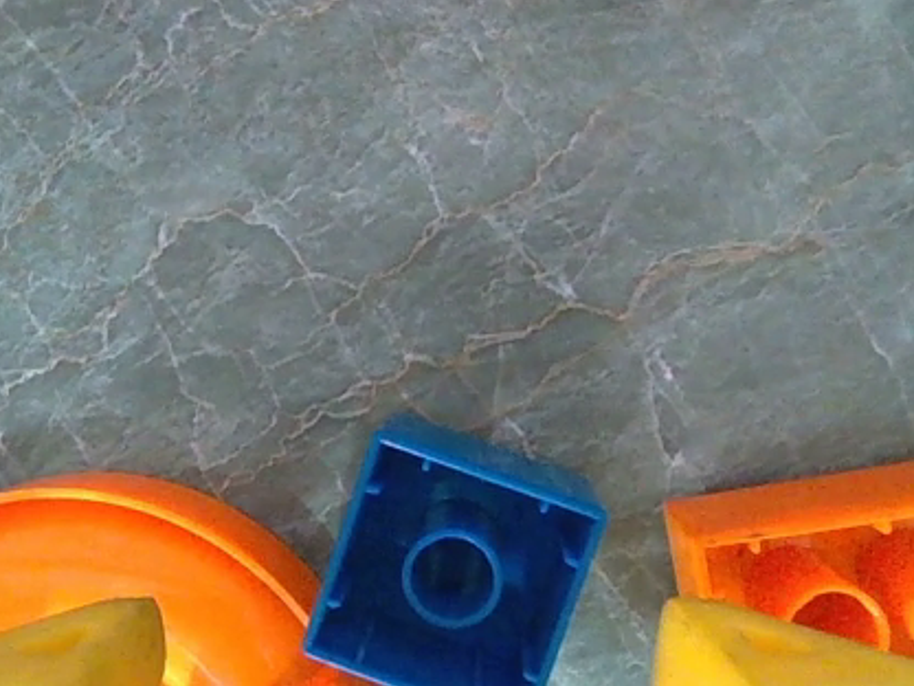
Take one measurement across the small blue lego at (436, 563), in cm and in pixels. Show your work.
Physical size ≈ 3.1 cm
Endpoints: (344, 529), (569, 612)
Apparent size = √((569 − 344)² + (612 − 529)²) = 240 px
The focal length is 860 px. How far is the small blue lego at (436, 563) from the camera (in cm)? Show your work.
Depth = focal length × physical size ÷ apparent size = 860 × 3.1 ÷ 240 = 11.1 cm
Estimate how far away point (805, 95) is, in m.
0.127
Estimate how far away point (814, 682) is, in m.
0.072
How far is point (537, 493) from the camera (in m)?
0.109
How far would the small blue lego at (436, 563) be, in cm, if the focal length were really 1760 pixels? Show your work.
Depth = focal length × physical size ÷ apparent size = 1760 × 3.1 ÷ 240 = 22.7 cm
